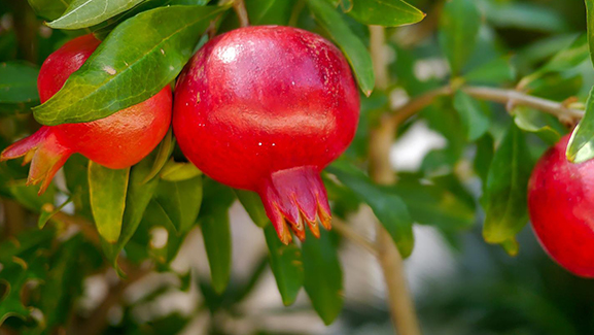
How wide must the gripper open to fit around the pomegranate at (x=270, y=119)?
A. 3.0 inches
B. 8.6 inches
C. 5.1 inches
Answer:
A
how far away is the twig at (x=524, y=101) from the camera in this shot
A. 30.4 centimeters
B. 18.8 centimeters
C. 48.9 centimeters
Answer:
C
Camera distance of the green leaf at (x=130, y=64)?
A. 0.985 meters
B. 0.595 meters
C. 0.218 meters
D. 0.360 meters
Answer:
D
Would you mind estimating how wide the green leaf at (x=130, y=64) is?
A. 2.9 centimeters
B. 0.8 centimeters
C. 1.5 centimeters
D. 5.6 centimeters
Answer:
A
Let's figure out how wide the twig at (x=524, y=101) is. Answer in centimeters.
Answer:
0.6 centimeters.
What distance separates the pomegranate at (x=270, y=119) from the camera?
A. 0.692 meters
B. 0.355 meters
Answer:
B
